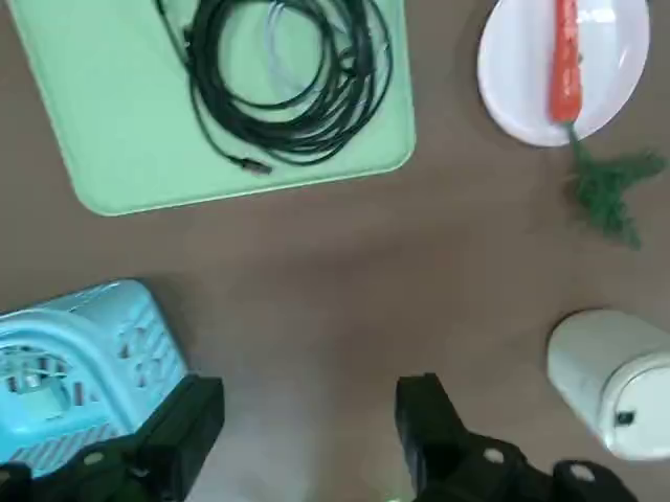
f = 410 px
From the camera's point of view, how much farther is point x=571, y=215 than point x=567, y=60? Answer in a sentence.
Seen from the camera, point x=571, y=215 lies further off than point x=567, y=60 by about 3.2 in.
Let me check the distance from point x=332, y=114 to point x=567, y=60. Answer in a sentence.
As the crow flies, point x=332, y=114 to point x=567, y=60 is 9.8 in.
How far off is point x=575, y=207 from whoever took this picture? Answer in a sentence.
Along the camera's viewing axis, point x=575, y=207 is 19.3 in out.
Find the depth of point x=17, y=29. Answer in a sentence.
The distance between the camera and point x=17, y=29 comes out to 15.7 in.
Is point x=50, y=152 in excess of 9 in from the lens?
yes
Tell me the distance from the viewpoint to point x=332, y=114. Answer in a sentence.
Seen from the camera, point x=332, y=114 lies at a depth of 16.9 in.
Give me the range from the camera to point x=497, y=20. Answer in a sentence.
The depth of point x=497, y=20 is 16.2 in.
Give me the direct distance from point x=50, y=152 to point x=575, y=207. Answer in a sentence.
The 3D distance between point x=50, y=152 and point x=575, y=207 comes to 23.9 in.
